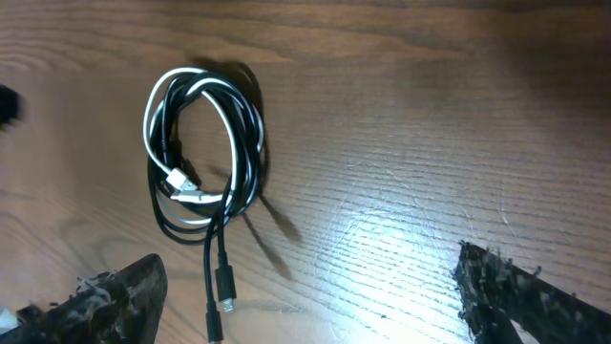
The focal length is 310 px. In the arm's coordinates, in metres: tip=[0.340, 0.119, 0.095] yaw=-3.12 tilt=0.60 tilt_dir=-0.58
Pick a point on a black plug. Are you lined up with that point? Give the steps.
Black plug: at (225, 283)
Where the gripper would land if lowered vertically: (389, 213)
Offset right in the image ≈ -0.092 m
Offset up in the image ≈ -0.049 m
Image right, in the arm's axes = (cos(yaw), sin(yaw)) = (cos(-3.12), sin(-3.12)) = (-1.000, -0.022)
Image up, in the arm's axes = (-sin(yaw), cos(yaw)) = (0.022, -1.000)
Move = offset right * image right + offset up * image up = -0.092 * (-1.000, -0.022) + (-0.049) * (0.022, -1.000) = (0.091, 0.051) m
Goal = tip + move = (0.340, 0.119) + (0.091, 0.051) = (0.431, 0.170) m
Distance to move = sqrt(0.091^2 + 0.051^2) = 0.104 m
Lined up (within 0.02 m)? 0.104 >= 0.02, so no
